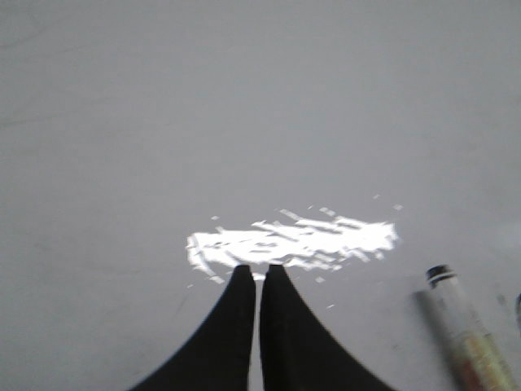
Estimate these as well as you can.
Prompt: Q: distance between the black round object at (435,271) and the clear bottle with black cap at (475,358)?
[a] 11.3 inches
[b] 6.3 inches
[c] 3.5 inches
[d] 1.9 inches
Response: d

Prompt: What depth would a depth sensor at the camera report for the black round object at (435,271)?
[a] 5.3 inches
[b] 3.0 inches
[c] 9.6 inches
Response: c

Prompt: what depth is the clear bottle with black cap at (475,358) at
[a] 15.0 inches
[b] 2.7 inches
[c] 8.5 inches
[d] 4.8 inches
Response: c

